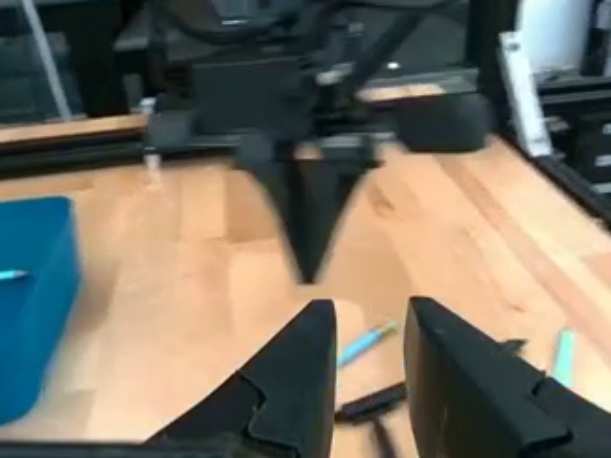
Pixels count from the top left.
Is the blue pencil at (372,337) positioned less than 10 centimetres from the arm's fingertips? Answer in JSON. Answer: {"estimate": false}
